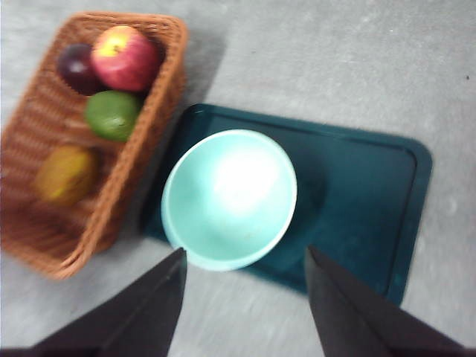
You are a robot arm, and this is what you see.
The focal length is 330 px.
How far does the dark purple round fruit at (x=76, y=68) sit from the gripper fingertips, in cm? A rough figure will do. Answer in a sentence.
The straight-line distance between the gripper tips and the dark purple round fruit at (x=76, y=68) is 35 centimetres.
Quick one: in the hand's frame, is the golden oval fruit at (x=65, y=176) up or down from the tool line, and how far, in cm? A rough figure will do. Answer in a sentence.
For the arm to point straight at the golden oval fruit at (x=65, y=176), its up/down shift in gripper coordinates is 6 centimetres down.
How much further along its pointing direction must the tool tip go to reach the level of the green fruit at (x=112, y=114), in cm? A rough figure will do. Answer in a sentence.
In the pointing direction, the distance still to close between the jaws and the green fruit at (x=112, y=114) is 25 centimetres.
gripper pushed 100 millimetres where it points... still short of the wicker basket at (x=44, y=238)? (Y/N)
Y
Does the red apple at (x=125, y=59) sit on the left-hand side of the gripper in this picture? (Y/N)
Y
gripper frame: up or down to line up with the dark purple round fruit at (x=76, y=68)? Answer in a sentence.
In the tool frame, pointing straight at the dark purple round fruit at (x=76, y=68) requires the gripper to move up.
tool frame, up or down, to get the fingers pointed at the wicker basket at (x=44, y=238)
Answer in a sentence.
In the gripper's frame, pointing straight at the wicker basket at (x=44, y=238) requires the gripper to move down.
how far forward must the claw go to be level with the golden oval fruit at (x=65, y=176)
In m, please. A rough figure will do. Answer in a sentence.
The forward distance from the fingertips along the gripper's pointing direction to the golden oval fruit at (x=65, y=176) is 0.23 metres.
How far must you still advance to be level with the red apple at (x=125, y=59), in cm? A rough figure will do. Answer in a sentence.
The approach depth from the fingertips to the red apple at (x=125, y=59) is about 27 centimetres.
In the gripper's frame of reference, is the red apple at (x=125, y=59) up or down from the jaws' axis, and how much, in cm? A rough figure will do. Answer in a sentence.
In the tool frame, the vertical correction needed to align with the red apple at (x=125, y=59) is 6 centimetres up.
